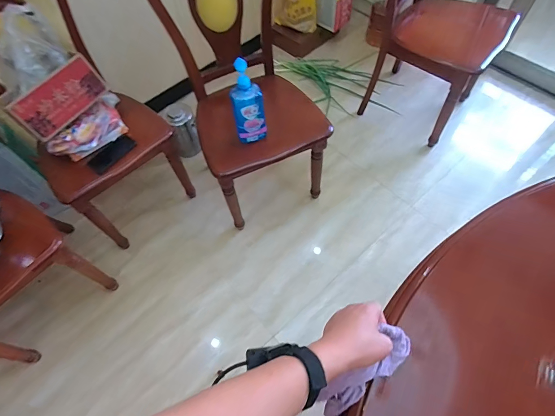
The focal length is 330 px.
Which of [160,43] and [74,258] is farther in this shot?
[160,43]

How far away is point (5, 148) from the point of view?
118.0 cm

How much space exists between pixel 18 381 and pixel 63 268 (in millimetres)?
427

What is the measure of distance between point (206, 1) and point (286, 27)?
1.08m

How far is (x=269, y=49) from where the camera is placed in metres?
1.24

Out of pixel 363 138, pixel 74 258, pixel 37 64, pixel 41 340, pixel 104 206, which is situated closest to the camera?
pixel 37 64

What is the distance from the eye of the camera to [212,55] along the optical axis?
1.19 m

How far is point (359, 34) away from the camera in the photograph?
209.6 centimetres

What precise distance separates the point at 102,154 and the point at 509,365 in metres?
1.22

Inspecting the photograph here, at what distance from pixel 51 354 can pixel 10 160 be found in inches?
29.31

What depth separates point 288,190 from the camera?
1.60m

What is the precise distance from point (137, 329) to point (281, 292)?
57.0cm

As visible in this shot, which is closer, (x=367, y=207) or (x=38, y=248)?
(x=38, y=248)

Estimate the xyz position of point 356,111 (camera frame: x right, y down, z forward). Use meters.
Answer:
(0.411, -0.504, 1.757)

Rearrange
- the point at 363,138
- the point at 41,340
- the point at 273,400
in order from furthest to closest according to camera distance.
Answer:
1. the point at 363,138
2. the point at 41,340
3. the point at 273,400

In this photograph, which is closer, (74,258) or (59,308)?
(74,258)

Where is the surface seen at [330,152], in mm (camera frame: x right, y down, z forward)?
(260, -272, 1653)

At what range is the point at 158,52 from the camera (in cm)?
172.6

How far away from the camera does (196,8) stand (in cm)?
106.6

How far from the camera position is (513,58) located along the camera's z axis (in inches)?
71.51

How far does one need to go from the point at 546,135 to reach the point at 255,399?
7.385 feet

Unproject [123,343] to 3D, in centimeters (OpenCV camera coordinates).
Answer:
(-58.0, 51.1, 122.8)

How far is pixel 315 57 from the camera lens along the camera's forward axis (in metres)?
1.97
